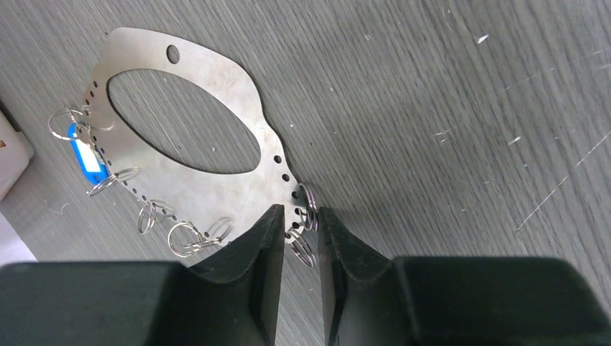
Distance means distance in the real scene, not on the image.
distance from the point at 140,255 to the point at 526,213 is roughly 271 millimeters
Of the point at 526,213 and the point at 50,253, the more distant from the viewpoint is the point at 50,253.
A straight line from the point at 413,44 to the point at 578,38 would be 44 millimeters long.
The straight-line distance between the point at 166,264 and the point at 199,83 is 138 millimeters.
